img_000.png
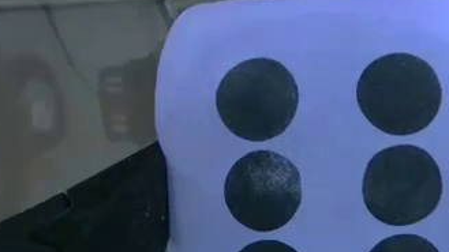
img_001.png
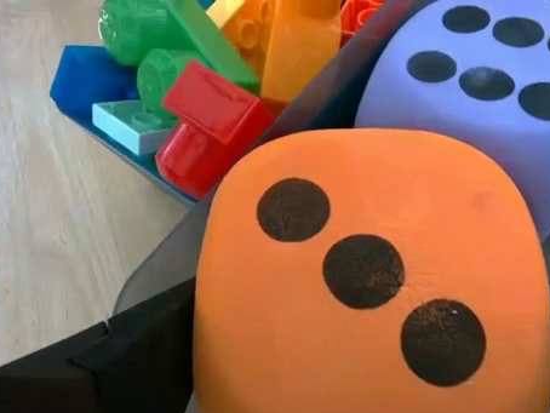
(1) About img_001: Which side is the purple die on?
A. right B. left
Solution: A.
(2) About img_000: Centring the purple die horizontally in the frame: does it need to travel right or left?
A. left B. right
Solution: A.
